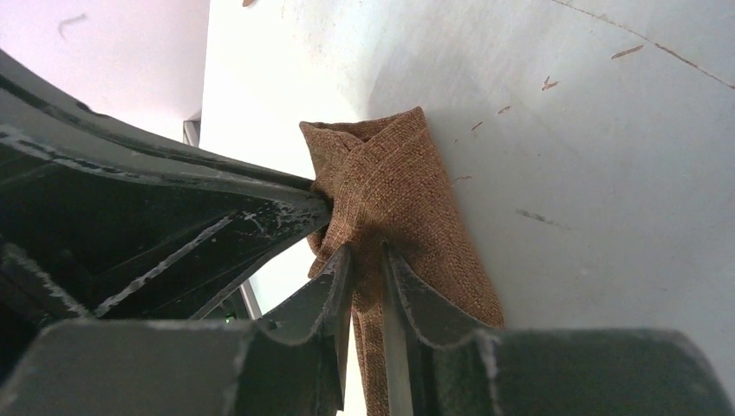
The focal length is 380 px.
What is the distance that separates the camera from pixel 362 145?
132 mm

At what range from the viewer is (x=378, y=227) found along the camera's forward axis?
0.129 m

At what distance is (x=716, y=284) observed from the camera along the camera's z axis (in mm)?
79

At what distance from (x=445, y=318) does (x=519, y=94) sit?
71mm

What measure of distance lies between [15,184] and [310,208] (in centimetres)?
8.1

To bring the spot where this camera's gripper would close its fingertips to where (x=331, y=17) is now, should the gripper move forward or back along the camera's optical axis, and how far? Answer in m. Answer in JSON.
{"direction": "forward", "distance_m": 0.039}

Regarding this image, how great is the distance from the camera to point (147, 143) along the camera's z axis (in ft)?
0.372

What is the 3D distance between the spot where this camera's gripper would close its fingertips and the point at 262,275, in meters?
0.205

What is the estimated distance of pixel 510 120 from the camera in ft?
0.373

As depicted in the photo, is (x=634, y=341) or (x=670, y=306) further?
(x=670, y=306)

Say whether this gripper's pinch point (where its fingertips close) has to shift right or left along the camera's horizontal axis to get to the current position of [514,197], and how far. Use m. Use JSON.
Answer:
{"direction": "right", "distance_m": 0.046}

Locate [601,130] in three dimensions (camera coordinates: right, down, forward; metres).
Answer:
(0.058, -0.020, 0.094)

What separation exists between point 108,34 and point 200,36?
0.095 m

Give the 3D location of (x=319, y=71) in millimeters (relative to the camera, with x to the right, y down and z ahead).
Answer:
(-28, -75, 205)

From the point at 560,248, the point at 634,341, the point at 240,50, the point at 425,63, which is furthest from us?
the point at 240,50

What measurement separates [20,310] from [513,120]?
5.52 inches

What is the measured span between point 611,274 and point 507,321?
0.038 metres

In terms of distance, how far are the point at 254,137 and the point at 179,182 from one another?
0.675 feet

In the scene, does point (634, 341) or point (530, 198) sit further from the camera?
point (530, 198)

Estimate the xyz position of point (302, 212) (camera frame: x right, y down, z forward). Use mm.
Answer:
(-25, 2, 138)

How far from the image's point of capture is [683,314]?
0.084 m

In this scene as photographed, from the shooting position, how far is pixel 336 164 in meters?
0.139

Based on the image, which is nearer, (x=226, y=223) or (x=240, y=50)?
(x=226, y=223)

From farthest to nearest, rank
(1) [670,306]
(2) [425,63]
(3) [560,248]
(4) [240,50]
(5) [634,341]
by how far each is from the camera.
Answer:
(4) [240,50] > (2) [425,63] > (3) [560,248] > (1) [670,306] > (5) [634,341]

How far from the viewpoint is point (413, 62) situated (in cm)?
14.5

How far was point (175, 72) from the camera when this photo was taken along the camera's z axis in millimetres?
475

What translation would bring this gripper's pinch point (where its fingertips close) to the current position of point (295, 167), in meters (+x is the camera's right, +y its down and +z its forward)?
(-0.047, -0.043, 0.093)
